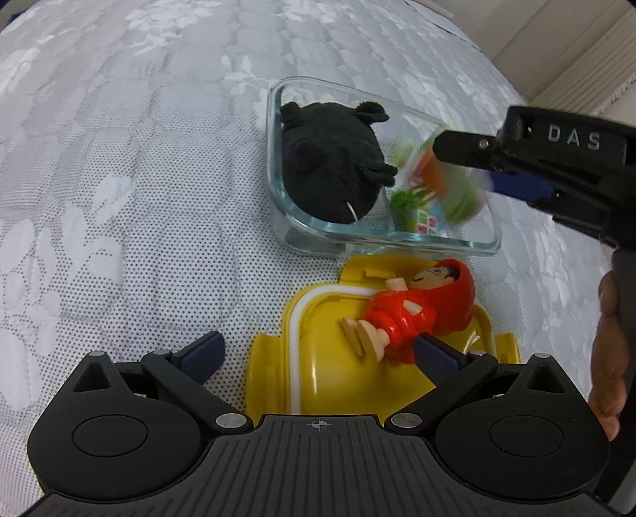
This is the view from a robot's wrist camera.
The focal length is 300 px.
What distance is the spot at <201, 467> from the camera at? I'd say 0.044 m.
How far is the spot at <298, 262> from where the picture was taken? The depth is 0.201 m.
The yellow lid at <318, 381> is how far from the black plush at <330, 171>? Estimated: 0.123 m.
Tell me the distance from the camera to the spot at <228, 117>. Depth: 0.226 m.
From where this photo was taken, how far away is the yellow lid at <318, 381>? I'd estimate 0.170 m.
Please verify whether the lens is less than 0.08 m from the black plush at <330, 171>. Nope
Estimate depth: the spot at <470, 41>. The depth is 0.826 m.
